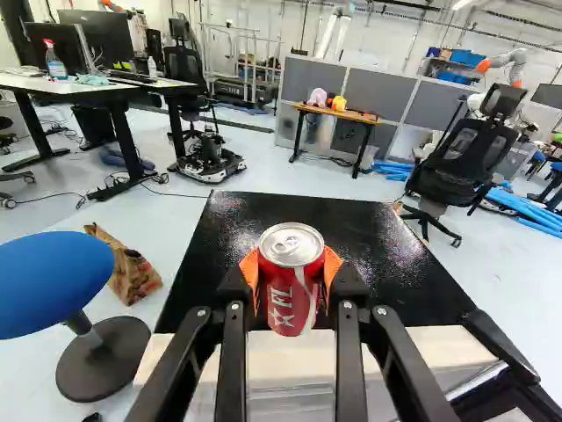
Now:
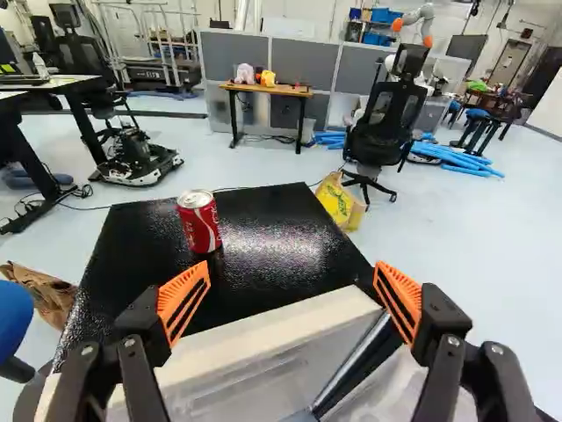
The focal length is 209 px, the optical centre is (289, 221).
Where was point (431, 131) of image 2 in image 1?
[508, 179]
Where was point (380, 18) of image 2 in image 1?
[460, 59]
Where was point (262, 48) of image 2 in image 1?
[338, 76]
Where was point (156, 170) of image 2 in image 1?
[223, 171]
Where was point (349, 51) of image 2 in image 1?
[426, 86]
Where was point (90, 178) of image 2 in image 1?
[168, 168]
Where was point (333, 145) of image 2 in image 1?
[391, 175]
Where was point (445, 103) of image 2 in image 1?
[530, 151]
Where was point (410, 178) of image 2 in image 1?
[478, 225]
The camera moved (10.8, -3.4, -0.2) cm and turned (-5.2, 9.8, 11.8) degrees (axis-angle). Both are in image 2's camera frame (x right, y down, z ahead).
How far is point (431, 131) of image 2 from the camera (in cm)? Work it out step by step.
Match in image 1: (508, 179)
Lens distortion: too large to triangulate
Depth ≈ 311.3 cm
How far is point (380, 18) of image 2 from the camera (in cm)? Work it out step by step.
Match in image 1: (460, 59)
Lens distortion: small
Without the rotation = (460, 59) rotated by (5.2, -9.8, -11.8) degrees = (382, 18)
Shift in x = 382 - 380 = 2 px, too small to triangulate
Depth ≈ 584.0 cm
